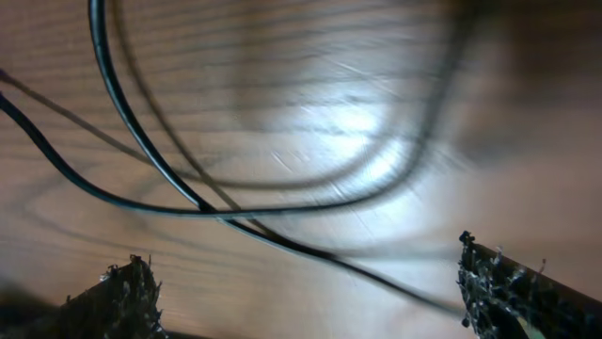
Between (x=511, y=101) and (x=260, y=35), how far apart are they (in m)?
0.086

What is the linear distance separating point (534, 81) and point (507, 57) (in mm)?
12

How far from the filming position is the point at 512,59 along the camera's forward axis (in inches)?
3.59

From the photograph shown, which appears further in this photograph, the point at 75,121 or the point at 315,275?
the point at 315,275

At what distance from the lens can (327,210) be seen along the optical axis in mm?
146

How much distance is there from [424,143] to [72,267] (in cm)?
28.9

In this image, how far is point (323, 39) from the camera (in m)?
0.100

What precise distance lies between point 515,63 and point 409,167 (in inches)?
1.91

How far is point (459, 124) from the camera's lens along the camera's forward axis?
0.107 meters

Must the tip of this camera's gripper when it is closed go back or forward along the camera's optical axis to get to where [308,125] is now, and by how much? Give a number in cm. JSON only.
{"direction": "forward", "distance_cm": 2.6}

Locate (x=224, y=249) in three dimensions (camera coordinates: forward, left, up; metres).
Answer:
(0.185, 0.045, -0.049)

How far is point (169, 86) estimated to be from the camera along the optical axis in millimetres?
124

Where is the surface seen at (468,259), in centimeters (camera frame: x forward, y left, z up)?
(8.6, -4.9, -2.6)

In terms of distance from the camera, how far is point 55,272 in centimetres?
26.6

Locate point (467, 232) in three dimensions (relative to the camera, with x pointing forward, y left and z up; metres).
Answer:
(0.135, -0.075, -0.028)

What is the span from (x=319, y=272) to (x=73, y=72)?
15.7 centimetres

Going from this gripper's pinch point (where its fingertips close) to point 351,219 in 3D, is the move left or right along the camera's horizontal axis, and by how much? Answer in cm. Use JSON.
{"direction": "right", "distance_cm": 2.6}

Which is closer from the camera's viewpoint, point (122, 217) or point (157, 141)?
point (157, 141)

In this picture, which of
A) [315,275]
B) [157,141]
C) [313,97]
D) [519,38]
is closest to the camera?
[519,38]

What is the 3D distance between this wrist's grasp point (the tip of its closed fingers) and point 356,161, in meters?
0.054

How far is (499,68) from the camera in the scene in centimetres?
9.3

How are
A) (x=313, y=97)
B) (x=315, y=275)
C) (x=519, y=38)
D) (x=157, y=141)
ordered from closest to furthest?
1. (x=519, y=38)
2. (x=313, y=97)
3. (x=157, y=141)
4. (x=315, y=275)

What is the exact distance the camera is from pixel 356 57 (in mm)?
101

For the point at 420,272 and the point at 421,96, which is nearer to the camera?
the point at 421,96

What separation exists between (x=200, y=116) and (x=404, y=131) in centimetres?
8.3

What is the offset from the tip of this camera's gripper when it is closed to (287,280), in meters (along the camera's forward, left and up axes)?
(0.095, 0.007, -0.035)

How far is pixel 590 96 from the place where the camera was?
0.092m
